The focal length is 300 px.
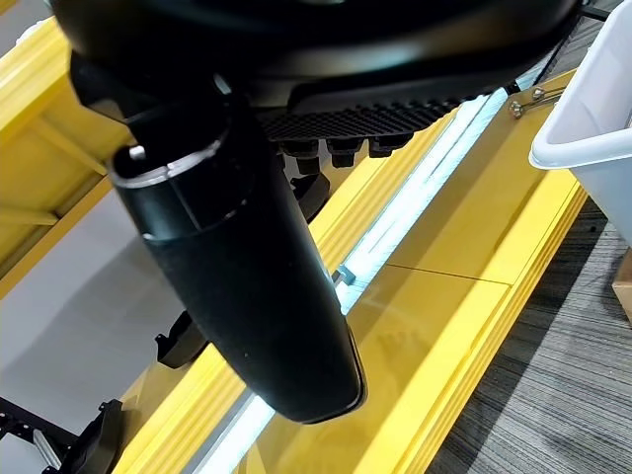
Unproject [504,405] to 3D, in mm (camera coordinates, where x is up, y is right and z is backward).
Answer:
(-372, 441, -692)

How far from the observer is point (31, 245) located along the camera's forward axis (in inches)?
25.32

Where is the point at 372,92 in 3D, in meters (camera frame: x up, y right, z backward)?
(0.035, 0.013, -0.068)

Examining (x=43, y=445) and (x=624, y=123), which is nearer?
(x=624, y=123)

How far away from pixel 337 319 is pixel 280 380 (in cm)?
2.3

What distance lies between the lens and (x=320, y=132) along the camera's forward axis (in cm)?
8.1

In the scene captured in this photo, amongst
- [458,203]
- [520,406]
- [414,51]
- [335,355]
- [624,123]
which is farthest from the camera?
[458,203]

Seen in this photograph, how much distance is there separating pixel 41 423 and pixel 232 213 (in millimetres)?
1078

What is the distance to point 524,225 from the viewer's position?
24.72 inches

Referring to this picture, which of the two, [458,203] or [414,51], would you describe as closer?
[414,51]

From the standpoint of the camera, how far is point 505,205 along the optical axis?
2.347 feet

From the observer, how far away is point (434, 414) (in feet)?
1.566

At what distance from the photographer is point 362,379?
0.102m

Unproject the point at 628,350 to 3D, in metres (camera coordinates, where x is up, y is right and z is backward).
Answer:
(-0.215, 0.641, -0.598)

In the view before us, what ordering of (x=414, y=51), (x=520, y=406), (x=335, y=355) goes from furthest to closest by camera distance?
(x=520, y=406), (x=335, y=355), (x=414, y=51)

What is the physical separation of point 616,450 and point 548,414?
12.2 cm

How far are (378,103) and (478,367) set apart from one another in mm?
560

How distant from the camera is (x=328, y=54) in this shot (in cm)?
6.1

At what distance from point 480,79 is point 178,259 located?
0.077 metres

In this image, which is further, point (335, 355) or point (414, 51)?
point (335, 355)

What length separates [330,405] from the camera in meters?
0.097

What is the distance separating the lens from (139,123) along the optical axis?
56 mm

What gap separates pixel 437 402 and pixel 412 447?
0.262 ft
